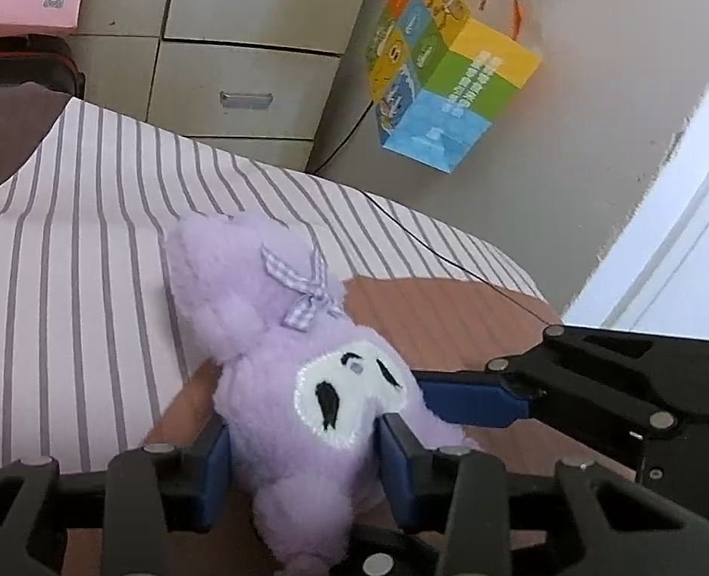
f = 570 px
Camera-to-spot at (x=456, y=403) range? [inches]
Roughly 7.3 inches.
Camera-to-spot at (x=596, y=542) range? [inches]
Roughly 2.7 inches.
Camera-to-spot at (x=13, y=209) range? [inches]
Roughly 9.5 inches.
Camera-to-spot at (x=675, y=0) range? [inches]
Roughly 17.6 inches.
Camera-to-spot at (x=584, y=235) range? [inches]
Roughly 22.8 inches.
Camera-to-spot at (x=117, y=348) range? [inches]
Roughly 7.3 inches.
How much distance separates the camera from the spot at (x=522, y=313)? [inches]
Approximately 11.9 inches.
